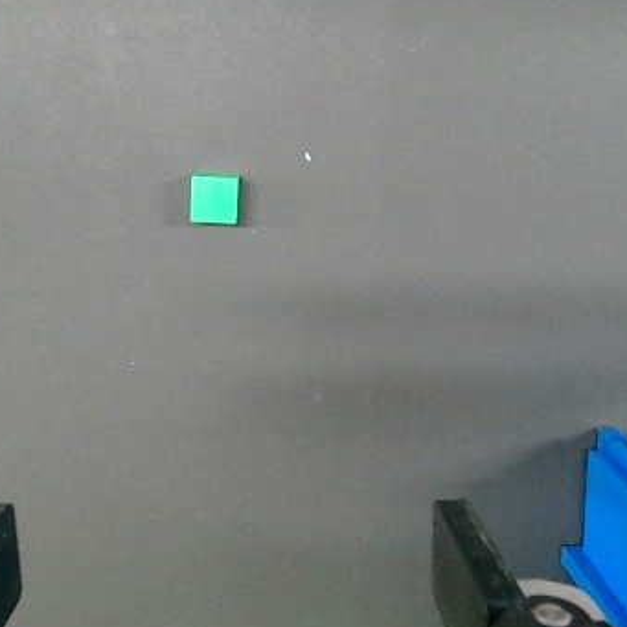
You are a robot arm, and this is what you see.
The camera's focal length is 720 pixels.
left/right + up/down from the gripper's centerline to the green cube
3.4 cm to the left, 9.7 cm up

How far in the gripper's pointing direction does the green cube lie beyond the fingertips?
39.7 cm

